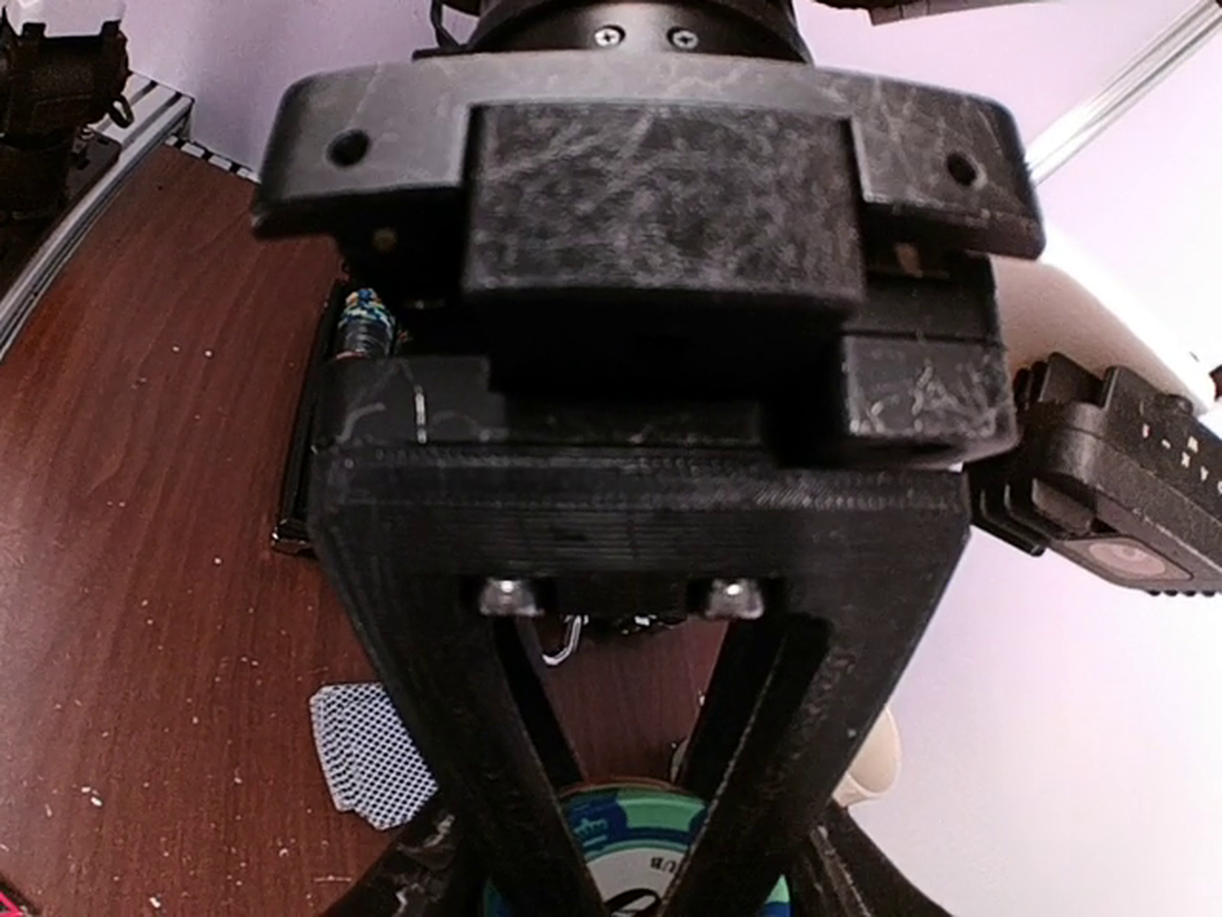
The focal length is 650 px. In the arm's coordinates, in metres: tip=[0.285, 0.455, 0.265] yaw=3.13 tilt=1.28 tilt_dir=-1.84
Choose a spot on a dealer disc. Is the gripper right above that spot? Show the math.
Dealer disc: pixel (634, 830)
Spot straight below the gripper: (630, 801)
Offset right in the picture ≈ -0.010 m
Offset up in the picture ≈ -0.008 m
Picture right, in the arm's axes = (cos(yaw), sin(yaw)) = (cos(3.13), sin(3.13)) = (-1.000, 0.012)
Picture up, in the arm's axes = (-sin(yaw), cos(yaw)) = (-0.012, -1.000)
Move = offset right · picture right + offset up · picture up = -0.010 · (-1.000, 0.012) + (-0.008) · (-0.012, -1.000) = (0.010, 0.008) m
Target = tip + move = (0.285, 0.455) + (0.010, 0.008) = (0.295, 0.463) m
Distance to move = √(0.010² + 0.008²) = 0.013 m
Lined up (within 0.02 m)? 0.013 < 0.02, so yes
